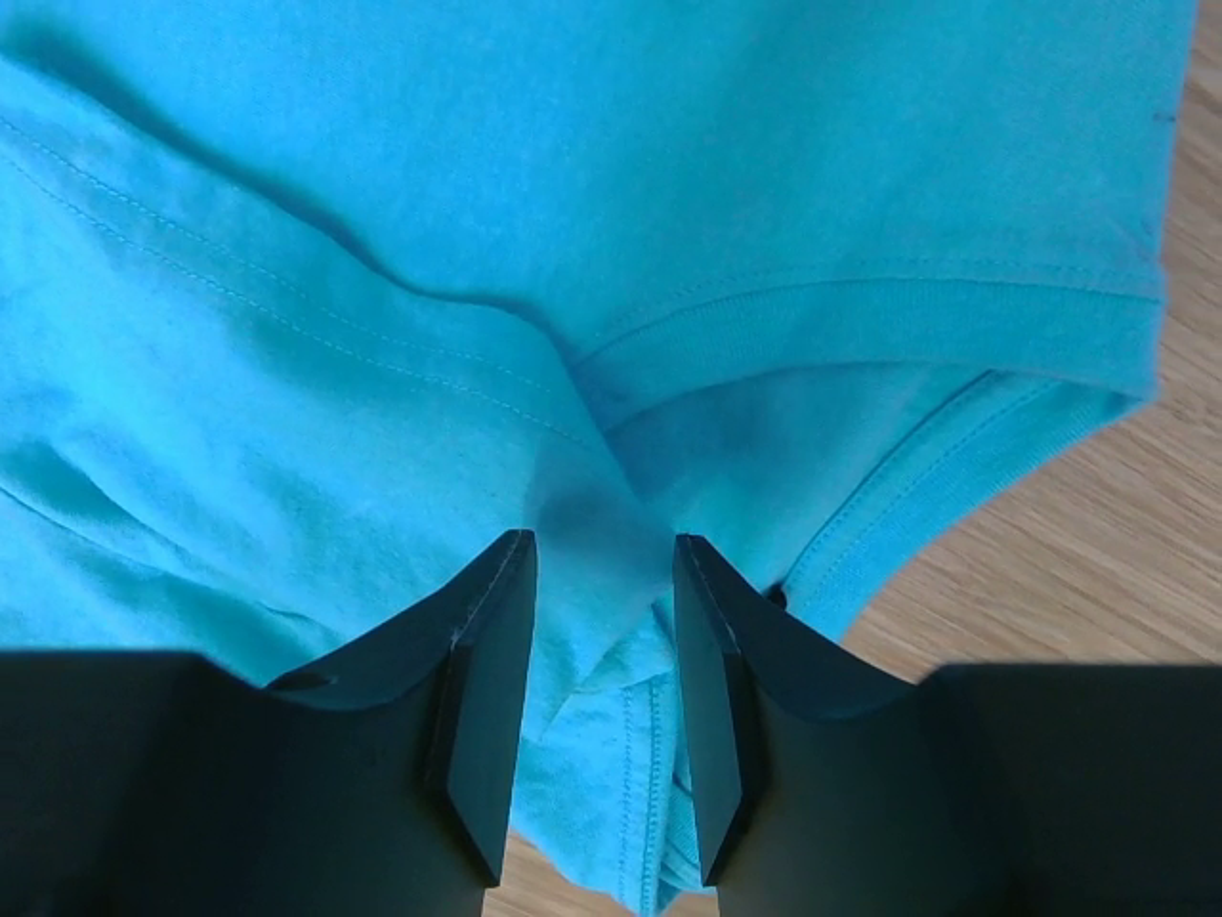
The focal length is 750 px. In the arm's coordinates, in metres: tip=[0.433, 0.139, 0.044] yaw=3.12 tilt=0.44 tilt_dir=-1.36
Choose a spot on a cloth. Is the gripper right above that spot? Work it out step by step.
Cloth: pixel (379, 287)
Where the gripper would land: (602, 534)
Gap right in the picture ≈ -0.047 m
Gap up in the picture ≈ 0.046 m
Picture right, in the arm's axes = (cos(yaw), sin(yaw)) = (cos(3.12), sin(3.12)) = (-1.000, 0.022)
Picture up, in the arm's axes = (-sin(yaw), cos(yaw)) = (-0.022, -1.000)
Move = gap right × picture right + gap up × picture up = -0.047 × (-1.000, 0.022) + 0.046 × (-0.022, -1.000) = (0.046, -0.047) m
Goal = tip + move = (0.433, 0.139) + (0.046, -0.047) = (0.479, 0.092) m
Length of the move = √(0.046² + (-0.047)²) = 0.066 m
Lined up (within 0.02 m)? 0.066 ≥ 0.02, so no
